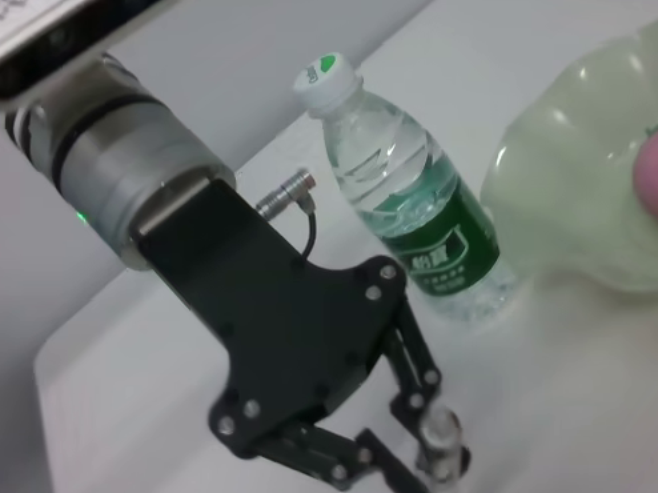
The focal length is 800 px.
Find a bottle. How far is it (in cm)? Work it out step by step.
Pixel: (401, 200)
Endpoints: (311, 62), (496, 311)
Span in the image = √((496 − 311)² + (311 − 62)²) = 310 px
Actual span ≈ 18.1 cm
Distance = focal length × actual span / span in the image = 800 × 18.1 / 310 = 46.7 cm
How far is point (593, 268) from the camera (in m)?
0.375
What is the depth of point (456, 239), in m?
0.440
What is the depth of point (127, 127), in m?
0.316
